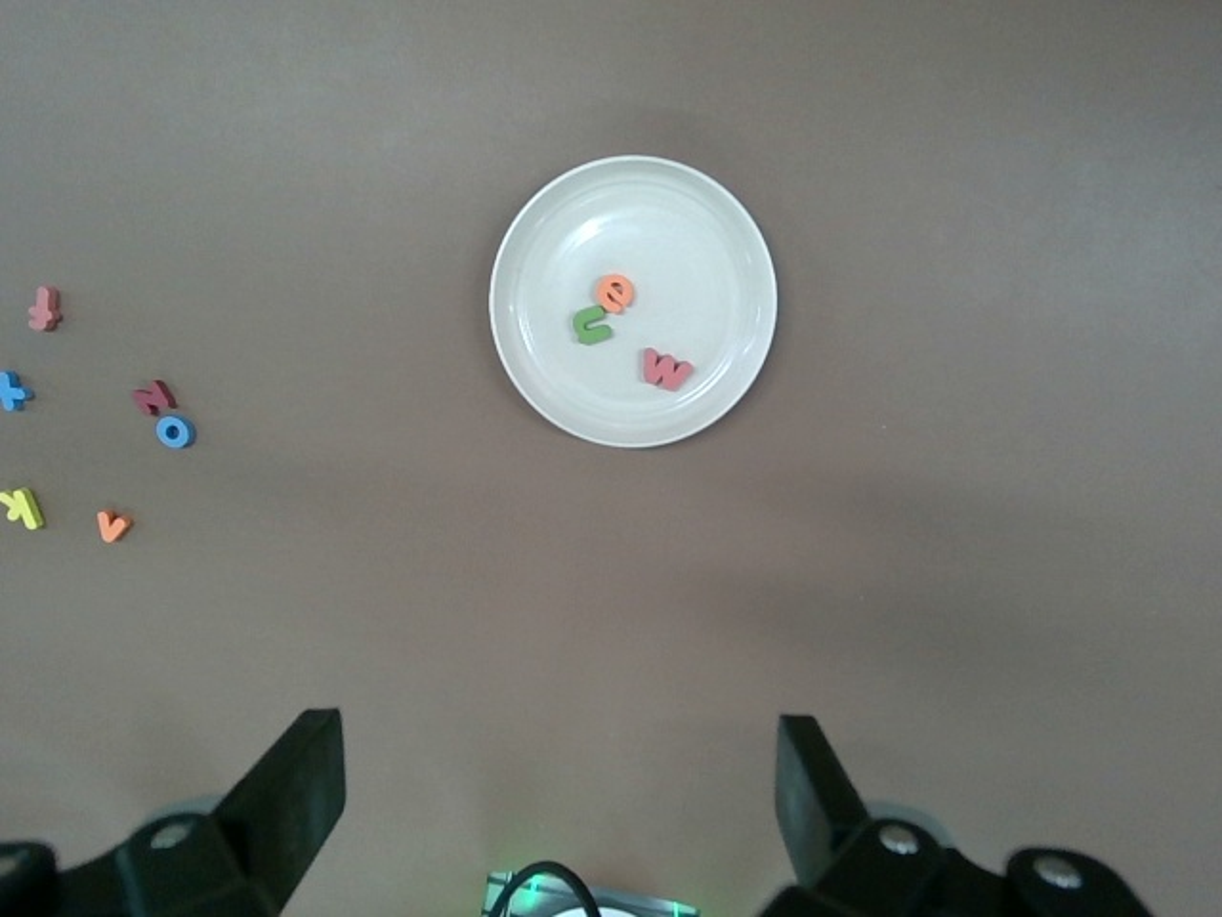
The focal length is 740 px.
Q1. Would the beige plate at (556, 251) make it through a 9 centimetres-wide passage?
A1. No

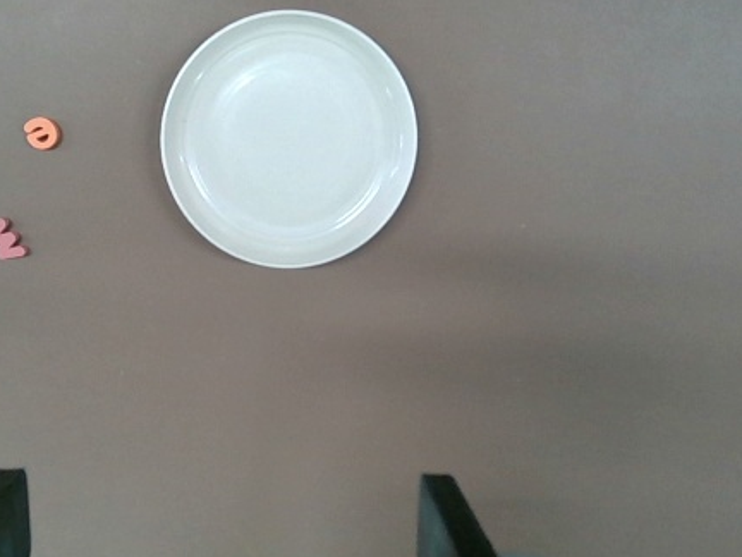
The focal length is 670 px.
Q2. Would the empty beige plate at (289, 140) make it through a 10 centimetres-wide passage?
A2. No

